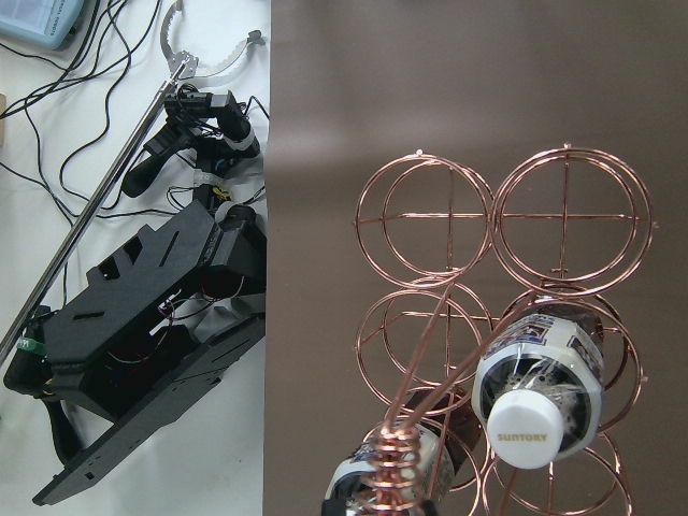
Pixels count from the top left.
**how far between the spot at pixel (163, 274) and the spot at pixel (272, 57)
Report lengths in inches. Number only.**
11.2

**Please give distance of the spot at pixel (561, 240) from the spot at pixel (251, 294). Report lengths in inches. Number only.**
15.4

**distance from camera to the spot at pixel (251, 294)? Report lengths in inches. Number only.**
26.4

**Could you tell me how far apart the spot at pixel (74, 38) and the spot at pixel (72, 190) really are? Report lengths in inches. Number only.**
10.2

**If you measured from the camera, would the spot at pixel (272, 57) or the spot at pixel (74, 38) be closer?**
spot at pixel (272, 57)

